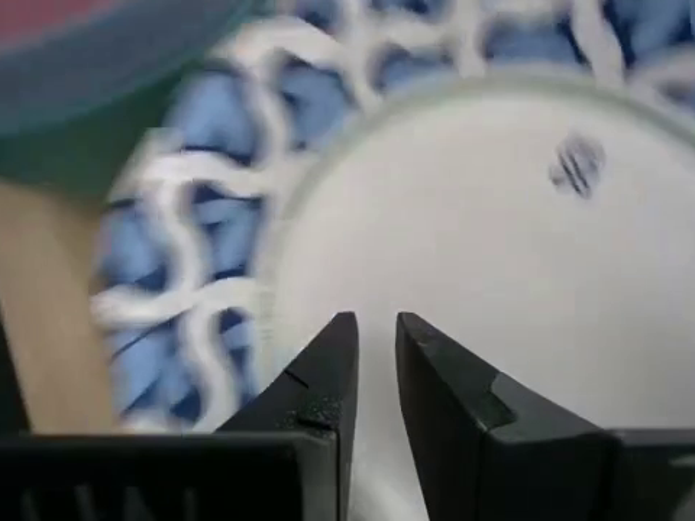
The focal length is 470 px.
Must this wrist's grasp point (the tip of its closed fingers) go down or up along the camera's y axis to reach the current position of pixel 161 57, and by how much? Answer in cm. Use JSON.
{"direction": "up", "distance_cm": 7.8}

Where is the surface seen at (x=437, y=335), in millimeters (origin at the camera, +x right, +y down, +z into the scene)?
(18, 15, 93)

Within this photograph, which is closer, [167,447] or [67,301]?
[167,447]

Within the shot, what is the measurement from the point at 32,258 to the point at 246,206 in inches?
4.72

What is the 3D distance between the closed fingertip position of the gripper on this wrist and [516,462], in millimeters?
56

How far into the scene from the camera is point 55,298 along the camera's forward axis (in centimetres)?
18.4

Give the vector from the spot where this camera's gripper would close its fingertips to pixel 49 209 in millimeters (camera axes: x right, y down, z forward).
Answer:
(-142, -42, 99)

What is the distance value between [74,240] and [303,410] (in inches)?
6.91

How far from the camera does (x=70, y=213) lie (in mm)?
205

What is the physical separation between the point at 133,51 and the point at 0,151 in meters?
0.051

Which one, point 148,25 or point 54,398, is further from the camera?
point 54,398

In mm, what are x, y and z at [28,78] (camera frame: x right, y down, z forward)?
(-84, -48, 123)

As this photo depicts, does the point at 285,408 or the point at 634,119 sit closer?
the point at 285,408

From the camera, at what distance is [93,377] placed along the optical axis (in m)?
0.164

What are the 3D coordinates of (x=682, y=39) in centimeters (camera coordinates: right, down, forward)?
(16.3, -10.7, 22.9)

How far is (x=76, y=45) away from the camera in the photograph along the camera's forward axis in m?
0.124

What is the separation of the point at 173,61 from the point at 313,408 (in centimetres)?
12.0

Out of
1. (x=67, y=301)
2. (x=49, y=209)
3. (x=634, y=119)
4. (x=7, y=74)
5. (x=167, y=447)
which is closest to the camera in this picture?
(x=167, y=447)

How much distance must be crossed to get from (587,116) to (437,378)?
0.370ft

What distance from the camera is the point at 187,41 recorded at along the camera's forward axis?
139 mm

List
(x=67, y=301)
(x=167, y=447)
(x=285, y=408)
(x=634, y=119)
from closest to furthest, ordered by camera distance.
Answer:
(x=167, y=447) → (x=285, y=408) → (x=634, y=119) → (x=67, y=301)

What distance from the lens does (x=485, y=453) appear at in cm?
6.1

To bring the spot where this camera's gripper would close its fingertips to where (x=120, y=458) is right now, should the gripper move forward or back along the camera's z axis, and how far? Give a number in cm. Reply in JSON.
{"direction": "back", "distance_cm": 7.5}

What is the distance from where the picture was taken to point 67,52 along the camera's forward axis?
4.87 inches

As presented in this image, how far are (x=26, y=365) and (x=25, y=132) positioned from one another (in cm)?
8.8

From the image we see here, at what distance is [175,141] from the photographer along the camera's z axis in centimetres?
13.4

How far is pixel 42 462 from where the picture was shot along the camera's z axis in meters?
0.034
